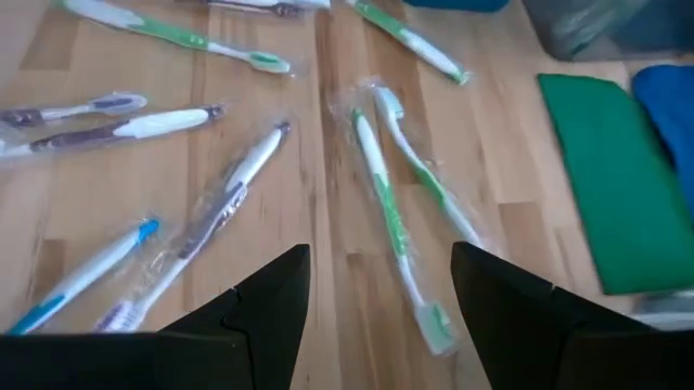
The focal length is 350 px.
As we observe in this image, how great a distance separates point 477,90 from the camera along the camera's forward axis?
30.7 cm

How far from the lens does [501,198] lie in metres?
0.272

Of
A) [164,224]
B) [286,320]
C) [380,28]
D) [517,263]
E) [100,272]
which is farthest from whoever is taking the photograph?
[380,28]

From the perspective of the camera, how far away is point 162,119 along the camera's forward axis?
0.241m

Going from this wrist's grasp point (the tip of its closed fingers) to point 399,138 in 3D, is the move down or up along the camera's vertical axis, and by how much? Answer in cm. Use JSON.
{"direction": "up", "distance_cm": 6.2}

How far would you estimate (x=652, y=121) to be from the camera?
1.060 feet

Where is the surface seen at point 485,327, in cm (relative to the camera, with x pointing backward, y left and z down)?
(-8.4, -3.2, 3.2)

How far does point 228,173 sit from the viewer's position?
9.59 inches

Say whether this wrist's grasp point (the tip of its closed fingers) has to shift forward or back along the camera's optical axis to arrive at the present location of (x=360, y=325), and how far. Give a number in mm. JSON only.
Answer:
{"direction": "forward", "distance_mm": 113}

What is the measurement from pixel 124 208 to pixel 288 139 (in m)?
0.118

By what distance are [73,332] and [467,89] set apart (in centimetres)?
32.9

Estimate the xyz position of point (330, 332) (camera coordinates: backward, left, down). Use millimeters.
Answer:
(-218, 15, 86)

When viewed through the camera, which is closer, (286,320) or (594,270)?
(286,320)

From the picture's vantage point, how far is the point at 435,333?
22.6cm

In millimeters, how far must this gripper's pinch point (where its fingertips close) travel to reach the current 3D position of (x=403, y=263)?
135

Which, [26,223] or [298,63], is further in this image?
[298,63]

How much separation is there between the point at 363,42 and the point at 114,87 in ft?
0.651

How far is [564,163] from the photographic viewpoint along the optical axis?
0.964 feet

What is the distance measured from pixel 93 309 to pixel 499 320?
0.225 m

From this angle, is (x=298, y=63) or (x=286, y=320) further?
(x=298, y=63)

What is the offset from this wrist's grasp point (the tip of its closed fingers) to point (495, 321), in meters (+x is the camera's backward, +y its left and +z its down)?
(0.030, -0.022, 0.011)

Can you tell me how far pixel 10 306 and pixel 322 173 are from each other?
0.198 metres

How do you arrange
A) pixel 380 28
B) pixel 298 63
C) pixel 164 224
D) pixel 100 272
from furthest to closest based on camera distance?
pixel 380 28, pixel 298 63, pixel 164 224, pixel 100 272

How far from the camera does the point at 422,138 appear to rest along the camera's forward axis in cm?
28.0

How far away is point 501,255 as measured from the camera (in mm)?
255

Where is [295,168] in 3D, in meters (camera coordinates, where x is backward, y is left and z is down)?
(-0.253, 0.042, -0.019)

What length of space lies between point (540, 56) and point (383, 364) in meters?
0.312
